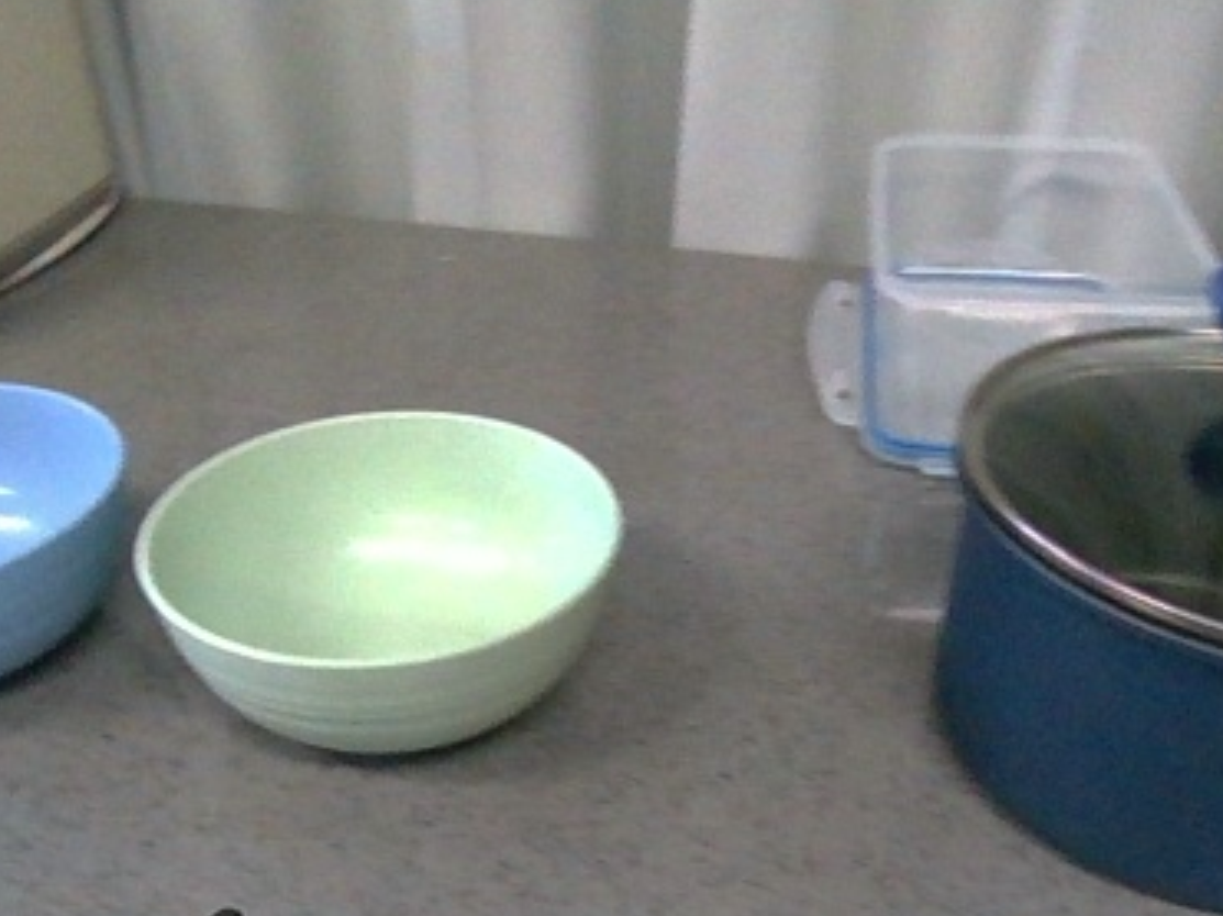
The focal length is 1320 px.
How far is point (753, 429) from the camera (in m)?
0.548
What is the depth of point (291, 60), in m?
0.710
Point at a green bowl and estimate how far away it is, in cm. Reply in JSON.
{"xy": [380, 581], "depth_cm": 42.8}
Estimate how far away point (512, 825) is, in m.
0.356
